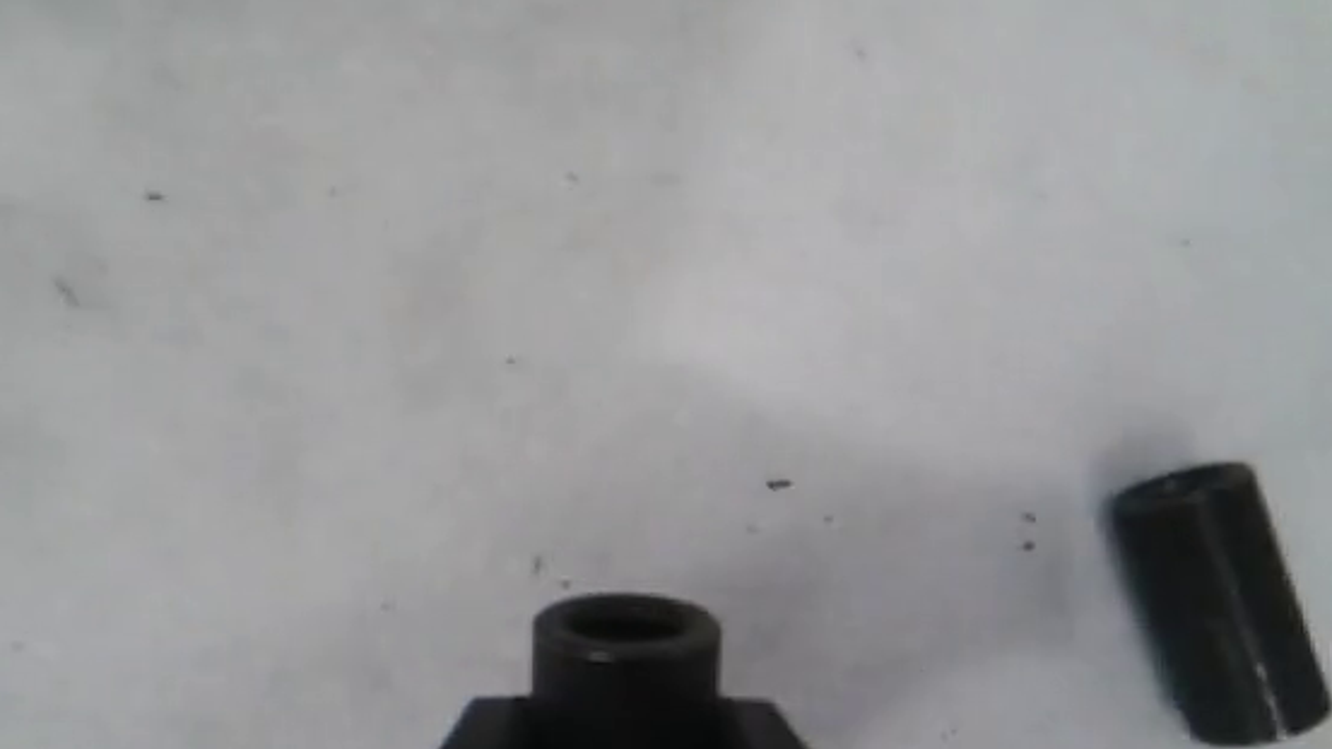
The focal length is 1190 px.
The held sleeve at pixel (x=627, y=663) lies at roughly 105 millimetres from the camera.
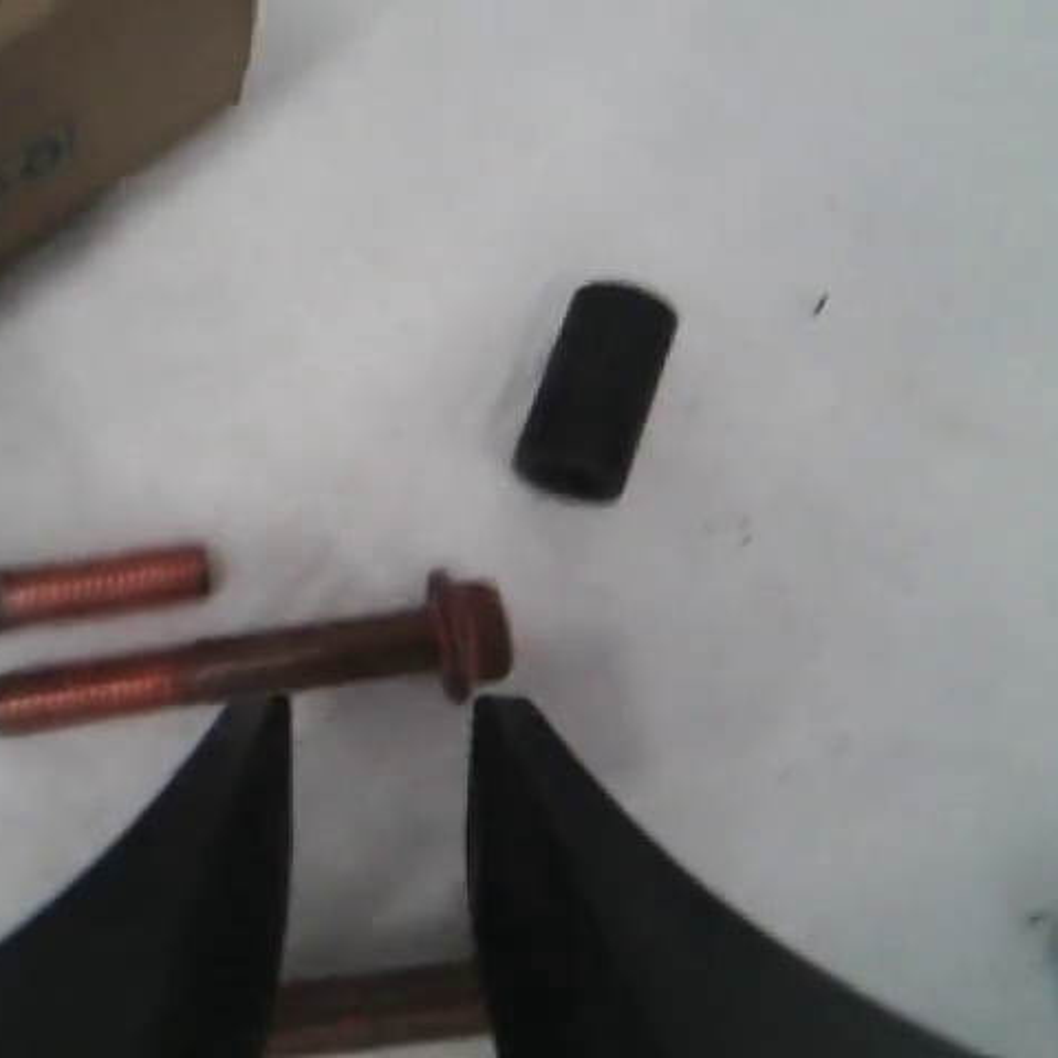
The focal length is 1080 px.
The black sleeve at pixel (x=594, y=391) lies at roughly 167 millimetres from the camera.
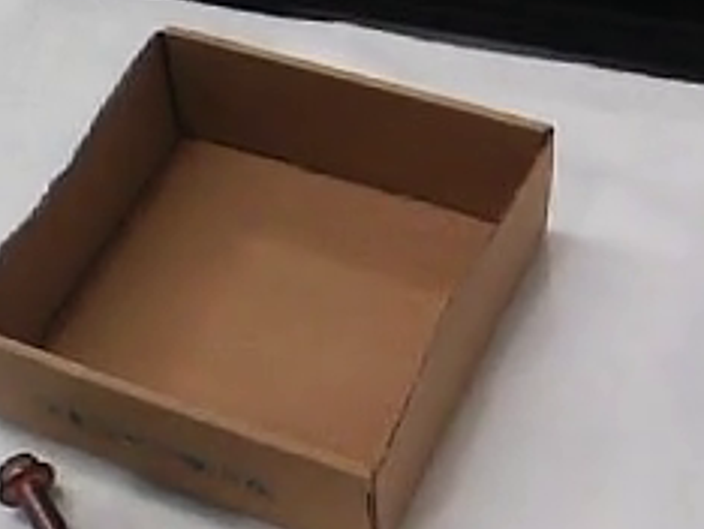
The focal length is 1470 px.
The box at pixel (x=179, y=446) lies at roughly 449 millimetres from the camera.
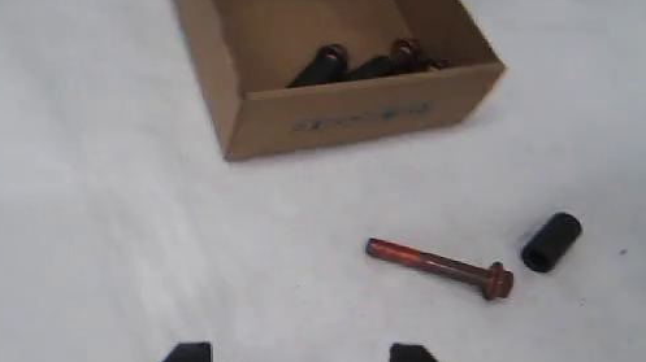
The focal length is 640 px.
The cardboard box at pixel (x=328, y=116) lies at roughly 324 millimetres from the camera.
